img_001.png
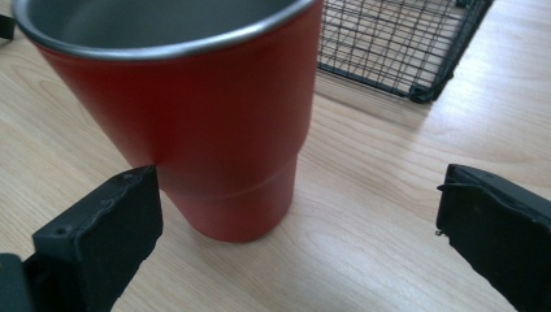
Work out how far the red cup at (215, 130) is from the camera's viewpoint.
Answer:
Approximately 3.2 in
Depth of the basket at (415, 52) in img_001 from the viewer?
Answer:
Approximately 10.6 in
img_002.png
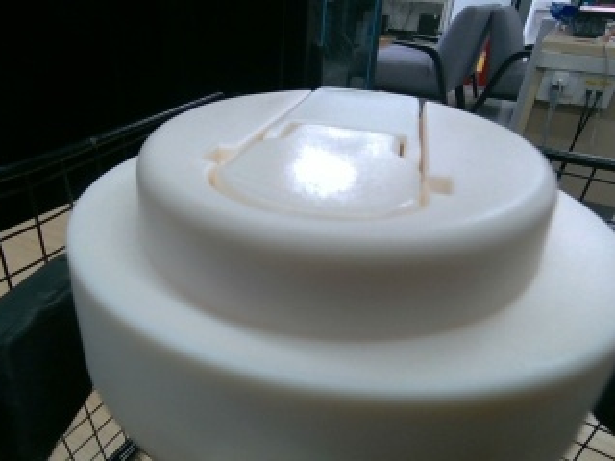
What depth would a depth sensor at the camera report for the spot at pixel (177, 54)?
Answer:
Approximately 49.6 in
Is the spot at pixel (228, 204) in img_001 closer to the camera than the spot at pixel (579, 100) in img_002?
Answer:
Yes
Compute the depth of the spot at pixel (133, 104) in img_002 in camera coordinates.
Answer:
Approximately 49.2 in
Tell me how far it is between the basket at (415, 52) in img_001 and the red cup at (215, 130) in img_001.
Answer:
Approximately 10.2 in
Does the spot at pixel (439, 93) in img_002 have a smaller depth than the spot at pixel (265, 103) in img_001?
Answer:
No
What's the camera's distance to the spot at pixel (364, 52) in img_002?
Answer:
Approximately 65.9 in
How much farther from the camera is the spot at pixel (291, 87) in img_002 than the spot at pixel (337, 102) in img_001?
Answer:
39.9 in
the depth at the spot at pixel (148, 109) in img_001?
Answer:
Approximately 2.8 in
